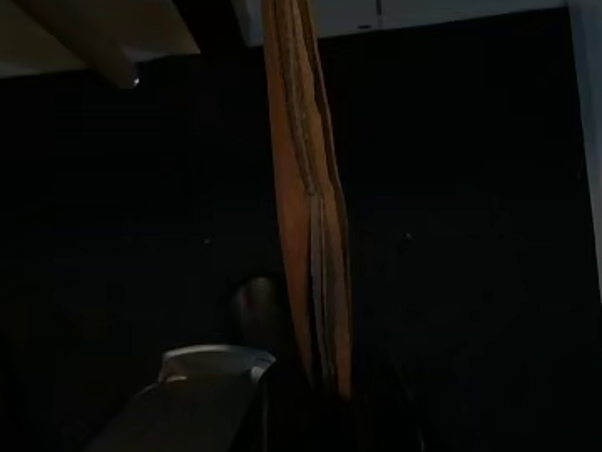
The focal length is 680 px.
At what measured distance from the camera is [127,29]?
0.639 meters

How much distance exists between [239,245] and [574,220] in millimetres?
310

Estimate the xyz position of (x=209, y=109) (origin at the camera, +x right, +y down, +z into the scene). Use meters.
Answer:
(-0.086, -0.108, 0.637)

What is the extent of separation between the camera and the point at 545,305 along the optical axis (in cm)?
63.3

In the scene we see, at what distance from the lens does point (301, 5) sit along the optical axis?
92 millimetres

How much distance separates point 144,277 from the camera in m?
0.626

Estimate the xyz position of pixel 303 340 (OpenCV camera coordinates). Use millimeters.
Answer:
(0, 15, 85)

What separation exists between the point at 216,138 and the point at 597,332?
1.306 ft

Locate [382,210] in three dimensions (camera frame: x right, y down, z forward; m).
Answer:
(0.074, -0.014, 0.634)

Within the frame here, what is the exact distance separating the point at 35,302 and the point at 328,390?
23.83 inches

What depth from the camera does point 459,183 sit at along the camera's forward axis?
63.6 centimetres

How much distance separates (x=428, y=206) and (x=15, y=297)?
399mm

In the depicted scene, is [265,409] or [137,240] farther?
[137,240]

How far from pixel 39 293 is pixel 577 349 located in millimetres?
508

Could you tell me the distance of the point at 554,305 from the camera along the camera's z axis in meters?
0.633

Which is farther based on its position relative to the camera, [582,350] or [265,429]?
[582,350]

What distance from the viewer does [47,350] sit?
626 mm

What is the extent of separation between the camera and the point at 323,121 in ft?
0.291

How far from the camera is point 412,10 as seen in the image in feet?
2.125

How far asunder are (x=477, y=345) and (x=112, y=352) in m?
0.342
